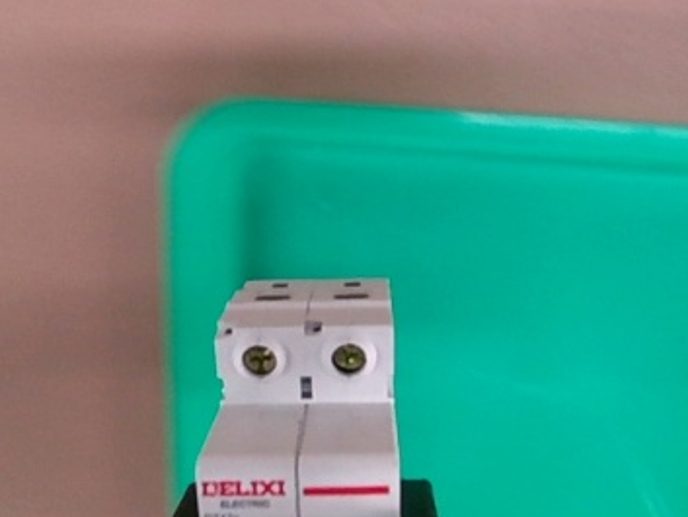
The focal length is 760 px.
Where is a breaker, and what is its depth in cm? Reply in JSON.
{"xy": [299, 467], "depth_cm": 13.3}
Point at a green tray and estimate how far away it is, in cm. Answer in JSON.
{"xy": [675, 338], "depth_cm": 34.7}
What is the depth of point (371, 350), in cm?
15.2
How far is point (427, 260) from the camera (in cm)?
34.3
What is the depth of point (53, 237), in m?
0.351
